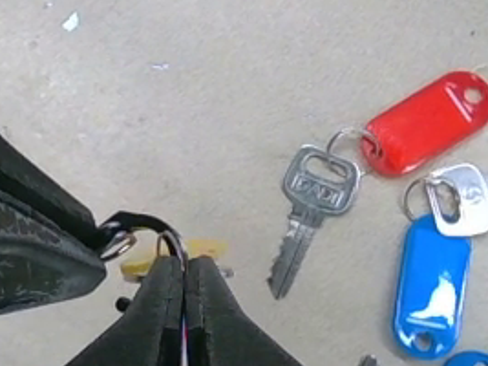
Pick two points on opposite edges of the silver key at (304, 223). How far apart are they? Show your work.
Physical size: about 5.3 cm
Endpoints: (274, 298), (332, 155)
Size in pixels = sqrt((332 - 274)^2 + (298 - 155)^2) = 154 px
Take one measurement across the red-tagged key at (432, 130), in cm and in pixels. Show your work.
Physical size: about 2.2 cm
Endpoints: (411, 96), (445, 151)
Size in pixels = sqrt((445 - 411)^2 + (151 - 96)^2) = 65 px
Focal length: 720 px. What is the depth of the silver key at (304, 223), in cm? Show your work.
Depth = focal length * physical size / size in pixels = 720 * 5.3 / 154 = 24.8 cm
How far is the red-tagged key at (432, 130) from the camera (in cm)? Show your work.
Depth = focal length * physical size / size in pixels = 720 * 2.2 / 65 = 24.4 cm
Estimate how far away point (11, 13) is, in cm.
26.5
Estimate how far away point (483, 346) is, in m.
0.239
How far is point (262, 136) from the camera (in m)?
0.252
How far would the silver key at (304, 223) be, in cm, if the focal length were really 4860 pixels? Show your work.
Depth = focal length * physical size / size in pixels = 4860 * 5.3 / 154 = 167.3 cm
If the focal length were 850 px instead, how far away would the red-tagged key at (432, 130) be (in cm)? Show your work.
Depth = focal length * physical size / size in pixels = 850 * 2.2 / 65 = 28.8 cm
